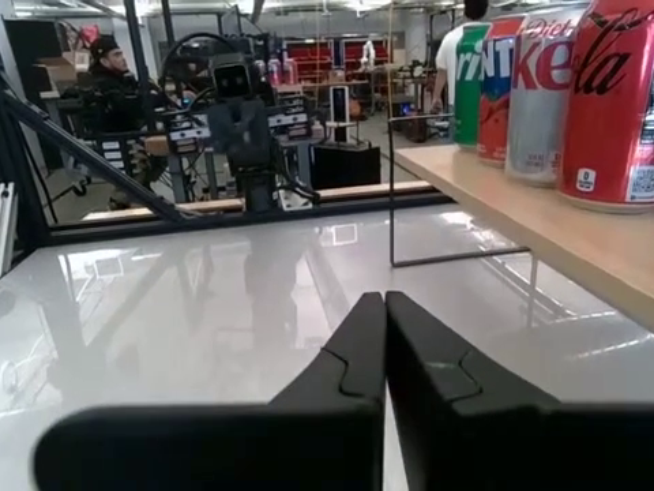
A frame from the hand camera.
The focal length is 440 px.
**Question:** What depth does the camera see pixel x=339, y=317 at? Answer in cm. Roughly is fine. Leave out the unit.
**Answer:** 45

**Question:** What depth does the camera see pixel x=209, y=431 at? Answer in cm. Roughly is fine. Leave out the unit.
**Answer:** 4

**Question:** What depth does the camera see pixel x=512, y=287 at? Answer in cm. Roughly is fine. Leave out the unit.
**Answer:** 48

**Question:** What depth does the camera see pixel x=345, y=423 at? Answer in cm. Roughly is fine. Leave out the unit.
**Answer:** 4

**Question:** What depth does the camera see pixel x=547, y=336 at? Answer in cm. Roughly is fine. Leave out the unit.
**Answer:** 39

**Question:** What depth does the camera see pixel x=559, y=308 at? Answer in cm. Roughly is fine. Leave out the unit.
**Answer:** 43

